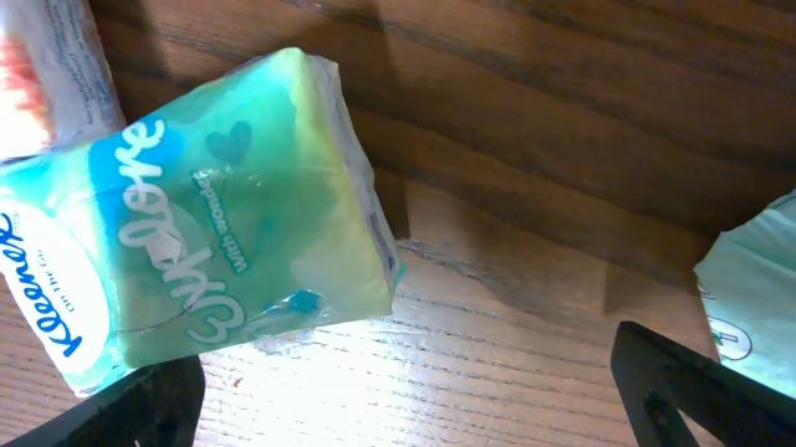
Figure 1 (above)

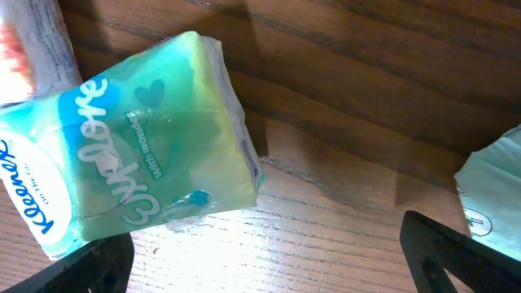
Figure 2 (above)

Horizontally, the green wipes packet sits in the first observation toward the left.
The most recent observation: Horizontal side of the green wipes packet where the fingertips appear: right
